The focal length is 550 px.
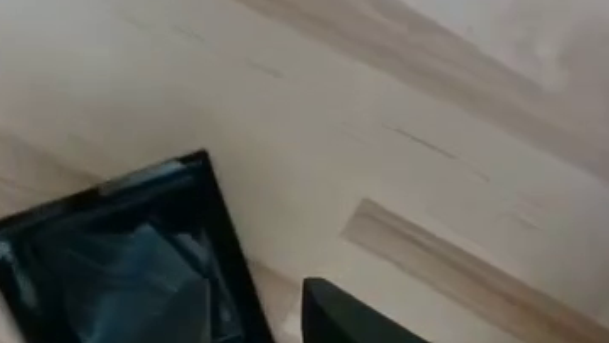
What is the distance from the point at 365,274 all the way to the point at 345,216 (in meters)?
0.017

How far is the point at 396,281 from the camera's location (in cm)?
15.0

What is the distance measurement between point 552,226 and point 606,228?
0.013 meters

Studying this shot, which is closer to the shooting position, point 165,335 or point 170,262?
point 165,335

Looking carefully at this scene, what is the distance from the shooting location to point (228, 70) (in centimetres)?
13.3

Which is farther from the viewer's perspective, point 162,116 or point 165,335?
point 162,116

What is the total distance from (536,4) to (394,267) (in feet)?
0.229

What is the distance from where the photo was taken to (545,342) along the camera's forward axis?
0.158 meters

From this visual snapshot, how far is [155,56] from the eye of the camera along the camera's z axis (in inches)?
5.13

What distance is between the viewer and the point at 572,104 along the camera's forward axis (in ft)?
0.472

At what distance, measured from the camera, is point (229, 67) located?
13.3 centimetres

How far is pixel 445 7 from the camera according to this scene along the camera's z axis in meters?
0.136

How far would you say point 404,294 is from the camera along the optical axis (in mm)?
151

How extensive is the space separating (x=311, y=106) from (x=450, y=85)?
33 millimetres

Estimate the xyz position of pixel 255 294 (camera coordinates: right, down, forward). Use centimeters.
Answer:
(-1.3, 3.2, 14.2)

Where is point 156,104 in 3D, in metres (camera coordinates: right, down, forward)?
(-0.036, -0.016, 0.133)

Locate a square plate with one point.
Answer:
(109, 275)

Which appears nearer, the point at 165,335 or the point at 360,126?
the point at 165,335
